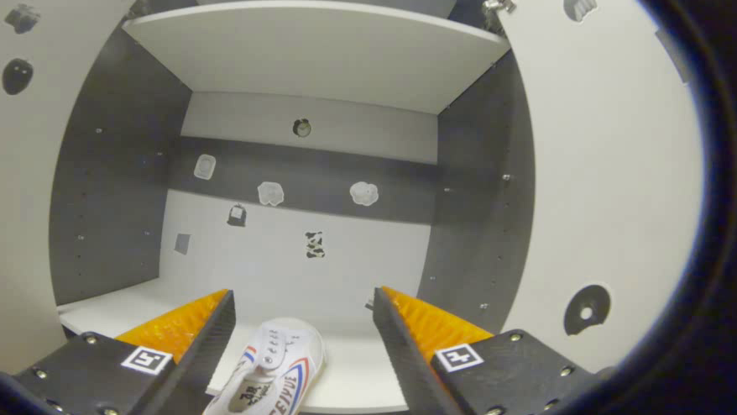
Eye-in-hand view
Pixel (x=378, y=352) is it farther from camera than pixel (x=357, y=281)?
no

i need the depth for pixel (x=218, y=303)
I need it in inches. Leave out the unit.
5

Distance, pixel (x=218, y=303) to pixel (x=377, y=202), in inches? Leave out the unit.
15

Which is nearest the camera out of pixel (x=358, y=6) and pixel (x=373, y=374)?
pixel (x=358, y=6)

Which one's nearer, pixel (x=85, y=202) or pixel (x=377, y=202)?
pixel (x=85, y=202)

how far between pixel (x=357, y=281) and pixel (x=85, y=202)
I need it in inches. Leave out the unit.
18

